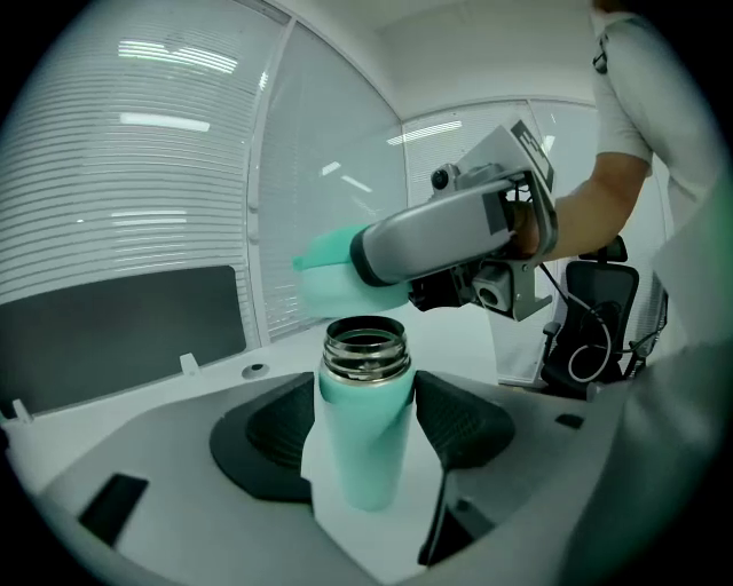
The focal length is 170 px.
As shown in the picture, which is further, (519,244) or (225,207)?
(225,207)

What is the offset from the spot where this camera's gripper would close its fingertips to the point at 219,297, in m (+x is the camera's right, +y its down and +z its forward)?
(-0.371, -0.041, 0.248)

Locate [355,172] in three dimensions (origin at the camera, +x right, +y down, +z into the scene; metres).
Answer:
(-0.049, -0.641, 0.816)

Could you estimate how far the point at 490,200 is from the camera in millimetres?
64

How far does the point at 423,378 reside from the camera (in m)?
0.08

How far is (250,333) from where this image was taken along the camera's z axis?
0.46 m

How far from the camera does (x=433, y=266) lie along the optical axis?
0.06m

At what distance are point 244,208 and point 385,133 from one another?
127.8cm

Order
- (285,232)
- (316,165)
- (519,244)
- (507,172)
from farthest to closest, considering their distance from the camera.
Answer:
(316,165)
(285,232)
(519,244)
(507,172)

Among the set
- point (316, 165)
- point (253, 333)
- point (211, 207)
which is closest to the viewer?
point (211, 207)

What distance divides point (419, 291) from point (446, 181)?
0.10m

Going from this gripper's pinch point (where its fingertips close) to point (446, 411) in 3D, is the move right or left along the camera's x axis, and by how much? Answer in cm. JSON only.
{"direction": "right", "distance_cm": 2.6}

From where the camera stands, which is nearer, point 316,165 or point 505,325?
point 316,165

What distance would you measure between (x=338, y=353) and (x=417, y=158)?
1.79 meters

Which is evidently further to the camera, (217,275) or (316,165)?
(316,165)

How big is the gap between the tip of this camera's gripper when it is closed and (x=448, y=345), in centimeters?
45.1

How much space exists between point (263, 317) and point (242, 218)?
307 mm

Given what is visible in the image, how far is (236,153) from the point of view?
362 millimetres

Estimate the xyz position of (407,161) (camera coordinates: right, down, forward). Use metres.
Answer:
(0.388, -1.197, 1.347)

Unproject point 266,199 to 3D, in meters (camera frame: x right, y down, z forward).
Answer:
(-0.314, -0.295, 0.471)

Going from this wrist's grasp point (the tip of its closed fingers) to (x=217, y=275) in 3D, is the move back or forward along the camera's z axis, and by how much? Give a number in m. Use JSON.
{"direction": "forward", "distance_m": 0.239}

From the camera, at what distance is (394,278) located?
6.2 centimetres

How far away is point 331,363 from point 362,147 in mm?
1176

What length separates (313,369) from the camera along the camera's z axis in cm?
39.1

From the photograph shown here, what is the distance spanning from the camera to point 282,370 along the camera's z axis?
14.89 inches

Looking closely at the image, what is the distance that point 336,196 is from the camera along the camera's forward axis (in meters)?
0.72

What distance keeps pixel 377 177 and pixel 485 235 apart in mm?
1177
